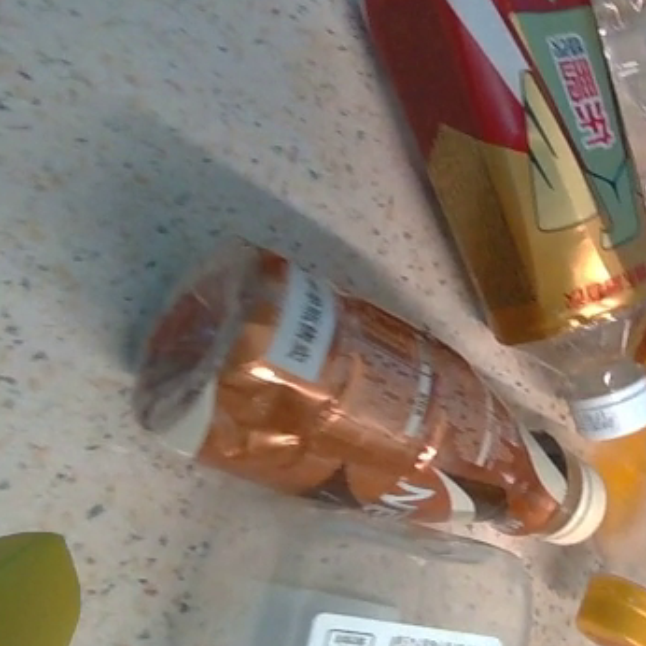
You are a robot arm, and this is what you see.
**Is the yellow cap at (624, 617) positioned to the left of the end effector?
Options: No | Yes**
No

**The brown-labelled bottle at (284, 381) stays put while the yellow cap at (624, 617) is moved to it. Is that move closer to the camera or farther from the camera?
Options: closer | farther**
closer

**Can you tell if your hand is to the right of the brown-labelled bottle?
Options: Yes | No**
Yes

**With the yellow cap at (624, 617) as the fixed target, is the brown-labelled bottle moved down or up in the image?
Options: down | up**
down

